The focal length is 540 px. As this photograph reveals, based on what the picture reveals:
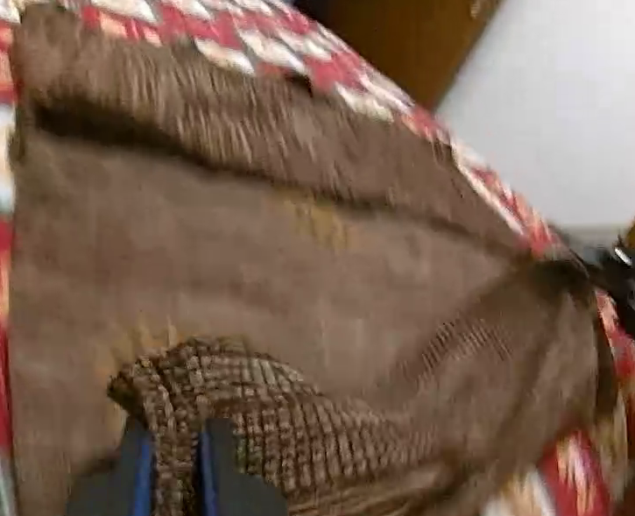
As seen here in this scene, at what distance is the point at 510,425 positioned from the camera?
10.28 inches

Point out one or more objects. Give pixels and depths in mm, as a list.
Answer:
- brown knit sweater (262, 264): 241 mm

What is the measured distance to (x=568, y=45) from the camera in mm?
1992

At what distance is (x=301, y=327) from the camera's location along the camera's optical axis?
0.733ft

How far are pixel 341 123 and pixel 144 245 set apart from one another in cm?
29.2

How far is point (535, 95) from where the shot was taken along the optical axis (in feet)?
6.998

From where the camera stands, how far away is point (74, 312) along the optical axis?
16.1 centimetres

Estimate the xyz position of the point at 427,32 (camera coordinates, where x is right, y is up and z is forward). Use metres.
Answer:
(0.589, 1.083, 2.437)

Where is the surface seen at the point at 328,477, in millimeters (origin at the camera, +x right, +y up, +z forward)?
(5, -57, 134)

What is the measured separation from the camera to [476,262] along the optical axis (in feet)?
1.303

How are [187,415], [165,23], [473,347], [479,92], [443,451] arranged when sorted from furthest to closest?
1. [479,92]
2. [165,23]
3. [473,347]
4. [443,451]
5. [187,415]

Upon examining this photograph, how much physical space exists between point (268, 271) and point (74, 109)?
11.9 cm

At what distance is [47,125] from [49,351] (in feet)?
0.412

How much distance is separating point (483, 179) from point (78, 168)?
1.802ft

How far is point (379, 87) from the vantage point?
29.82 inches

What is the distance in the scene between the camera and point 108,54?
1.054 feet

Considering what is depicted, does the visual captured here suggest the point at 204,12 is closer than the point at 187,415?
No

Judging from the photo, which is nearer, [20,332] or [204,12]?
[20,332]
